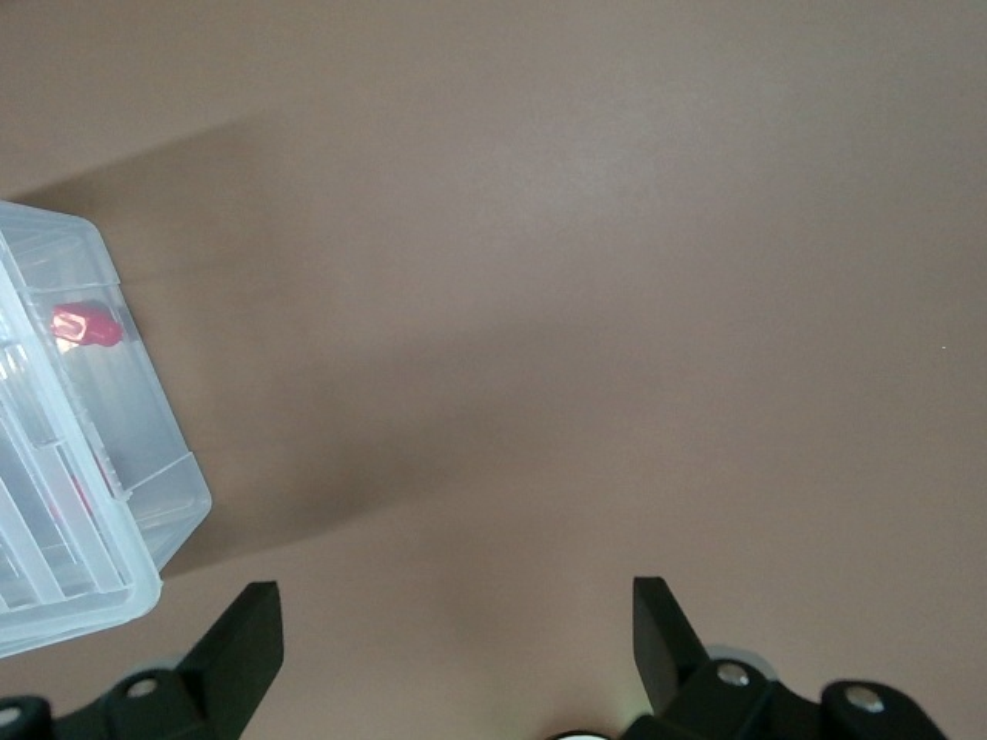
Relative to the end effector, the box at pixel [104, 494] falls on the left.
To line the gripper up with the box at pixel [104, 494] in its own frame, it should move 28.3 centimeters to the left and 6.4 centimeters down.
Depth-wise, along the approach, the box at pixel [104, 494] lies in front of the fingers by 27.9 centimeters.
